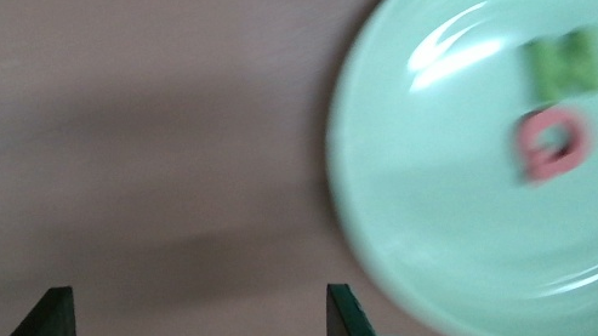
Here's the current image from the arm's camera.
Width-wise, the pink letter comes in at 3.2 cm.
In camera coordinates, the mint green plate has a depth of 22.9 cm.
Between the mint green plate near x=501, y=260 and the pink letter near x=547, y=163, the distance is 5.2 cm.
